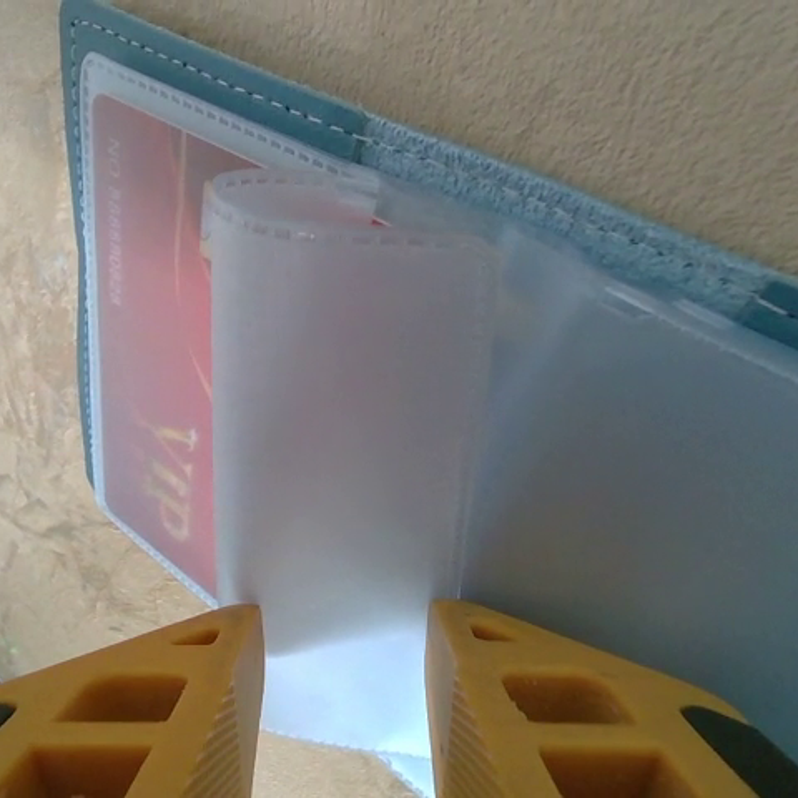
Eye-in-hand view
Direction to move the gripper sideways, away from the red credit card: right.
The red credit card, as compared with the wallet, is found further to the left in the image.
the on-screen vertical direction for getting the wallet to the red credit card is up
